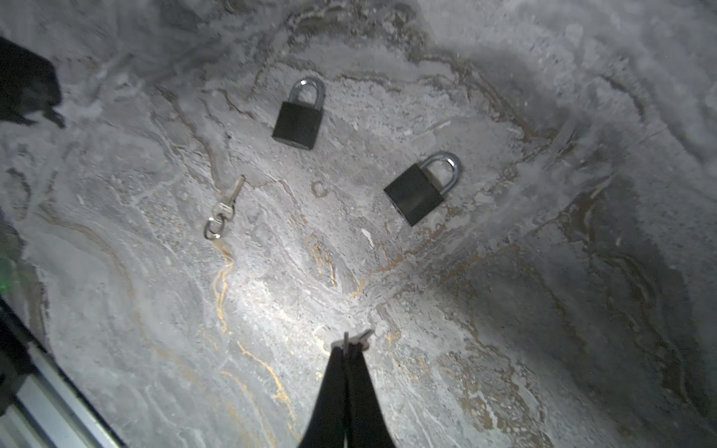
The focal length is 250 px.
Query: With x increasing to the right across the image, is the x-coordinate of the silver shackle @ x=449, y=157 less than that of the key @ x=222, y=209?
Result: no
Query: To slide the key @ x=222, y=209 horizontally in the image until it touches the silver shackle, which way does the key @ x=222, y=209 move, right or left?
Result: right
